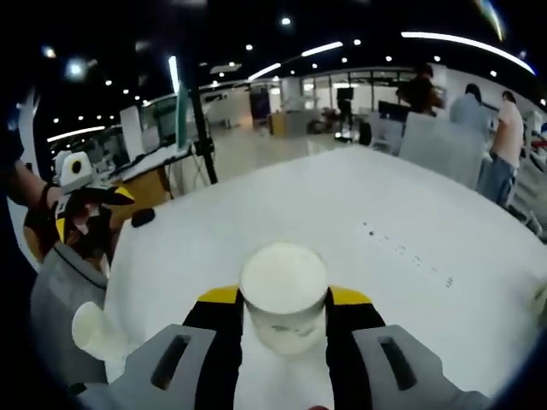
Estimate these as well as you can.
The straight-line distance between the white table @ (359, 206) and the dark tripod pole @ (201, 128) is 65 cm.
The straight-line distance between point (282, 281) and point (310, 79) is 711 cm.
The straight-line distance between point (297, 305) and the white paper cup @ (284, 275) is 2 cm.
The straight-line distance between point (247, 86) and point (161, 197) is 560 cm.
